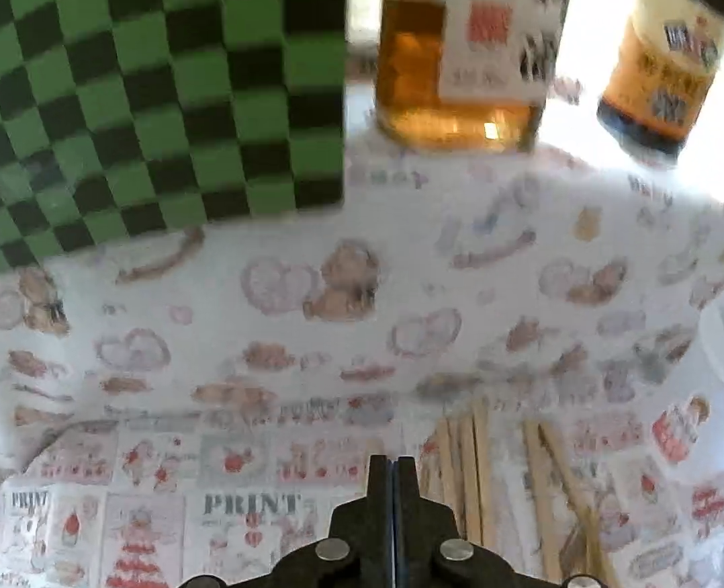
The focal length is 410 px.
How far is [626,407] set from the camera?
231 mm

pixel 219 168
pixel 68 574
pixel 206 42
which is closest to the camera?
pixel 206 42

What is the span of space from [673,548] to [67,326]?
34.1cm

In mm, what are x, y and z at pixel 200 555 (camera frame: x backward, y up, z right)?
(-165, -127, -85)

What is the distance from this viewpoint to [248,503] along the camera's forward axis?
0.188 metres

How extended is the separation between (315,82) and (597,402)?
0.823ft

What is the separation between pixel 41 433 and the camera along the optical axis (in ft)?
0.656

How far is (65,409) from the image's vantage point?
0.189 meters

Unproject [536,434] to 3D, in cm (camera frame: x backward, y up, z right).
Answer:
(-21.8, -8.1, 10.4)

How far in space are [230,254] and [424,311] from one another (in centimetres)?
8.6

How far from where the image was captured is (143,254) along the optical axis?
0.134 meters

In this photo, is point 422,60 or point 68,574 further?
point 68,574

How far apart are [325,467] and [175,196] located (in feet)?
0.521

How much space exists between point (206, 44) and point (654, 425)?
28.9cm

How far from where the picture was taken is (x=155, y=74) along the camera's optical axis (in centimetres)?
8.0

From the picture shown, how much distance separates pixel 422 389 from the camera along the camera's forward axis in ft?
0.765

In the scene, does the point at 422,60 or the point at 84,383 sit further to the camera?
the point at 84,383

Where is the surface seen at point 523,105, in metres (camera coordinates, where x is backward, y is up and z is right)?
(-0.142, 0.076, 0.061)

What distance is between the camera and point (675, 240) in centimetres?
17.0

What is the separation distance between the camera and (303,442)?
8.50 inches

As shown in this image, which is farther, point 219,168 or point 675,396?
point 675,396

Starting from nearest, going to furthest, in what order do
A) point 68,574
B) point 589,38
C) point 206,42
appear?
point 206,42
point 68,574
point 589,38

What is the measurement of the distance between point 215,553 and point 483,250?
0.192 m
